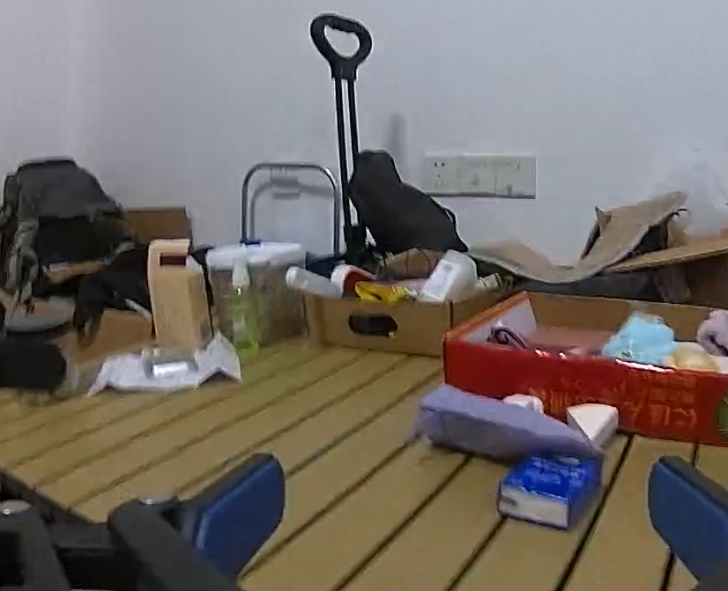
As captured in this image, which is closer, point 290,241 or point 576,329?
point 576,329

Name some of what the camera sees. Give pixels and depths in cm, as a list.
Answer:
- long socket strip (482, 174): 137.2 cm

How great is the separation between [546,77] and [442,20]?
0.273 metres

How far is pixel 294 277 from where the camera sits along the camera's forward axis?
81.3cm

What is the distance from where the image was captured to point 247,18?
1.601 m

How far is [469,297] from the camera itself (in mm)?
809

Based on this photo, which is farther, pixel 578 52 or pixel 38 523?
pixel 578 52

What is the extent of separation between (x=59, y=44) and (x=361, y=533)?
6.923ft

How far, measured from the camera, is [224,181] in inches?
67.97

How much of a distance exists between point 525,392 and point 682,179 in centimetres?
76.4

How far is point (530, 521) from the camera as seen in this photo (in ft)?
1.364

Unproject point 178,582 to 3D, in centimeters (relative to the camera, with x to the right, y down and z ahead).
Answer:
(-2.4, 3.5, 7.3)

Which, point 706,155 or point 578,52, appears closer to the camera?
point 706,155

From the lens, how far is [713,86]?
1085 mm

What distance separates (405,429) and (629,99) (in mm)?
916

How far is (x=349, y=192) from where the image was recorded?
128.0 centimetres

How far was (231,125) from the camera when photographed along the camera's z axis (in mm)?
1684

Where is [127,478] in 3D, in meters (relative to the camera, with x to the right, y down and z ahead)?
(-0.203, 0.150, 0.510)
